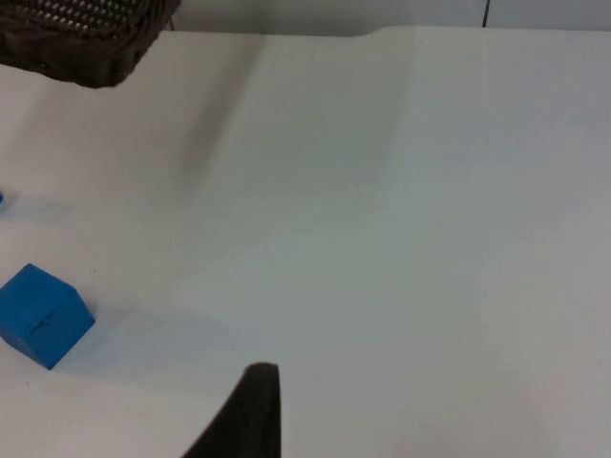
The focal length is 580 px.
Input: What is the distance between the big blue cube located at x=43, y=315 and the surface at x=603, y=198, measured point to point?
Output: 47.6 cm
Input: What is the distance between the surface at x=519, y=211 and the surface at x=121, y=382, measured point to point?
Output: 36.4 cm
Input: What is the distance between the surface at x=336, y=426 and the surface at x=89, y=268, measured point to point?
Output: 25.6 cm
Input: What is the distance between the surface at x=153, y=114 and the surface at x=44, y=98, measured point to point?
Output: 13.7 cm
